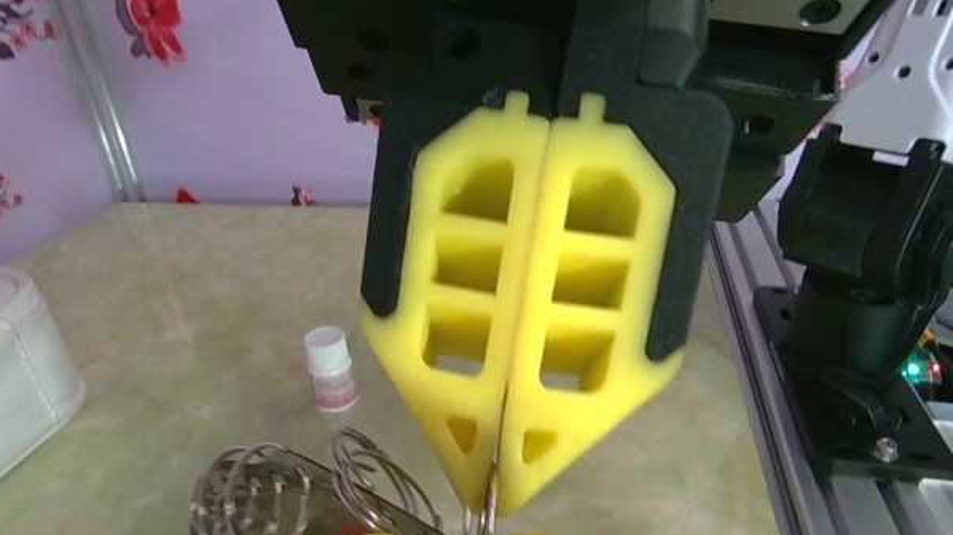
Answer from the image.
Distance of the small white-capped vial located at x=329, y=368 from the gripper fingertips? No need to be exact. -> The small white-capped vial located at x=329, y=368 is located 31 centimeters from the end effector's fingertips.
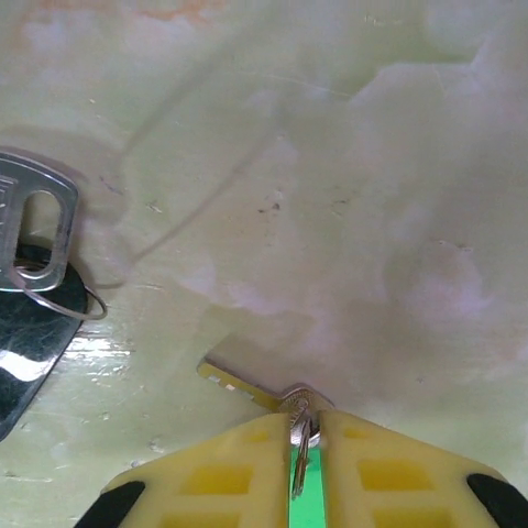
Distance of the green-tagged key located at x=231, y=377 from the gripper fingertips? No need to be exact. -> The green-tagged key located at x=231, y=377 is located 2 centimeters from the end effector's fingertips.
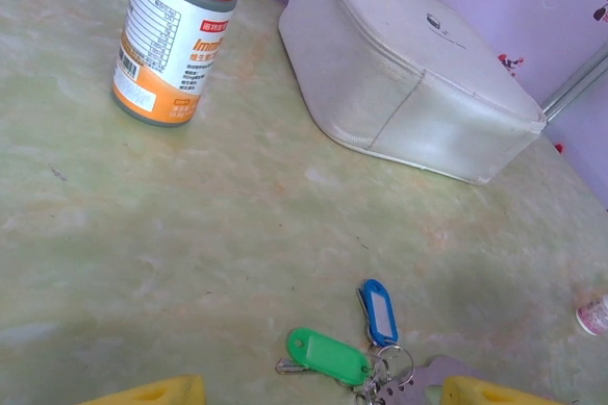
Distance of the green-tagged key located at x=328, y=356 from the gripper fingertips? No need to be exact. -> The green-tagged key located at x=328, y=356 is located 12 centimeters from the end effector's fingertips.
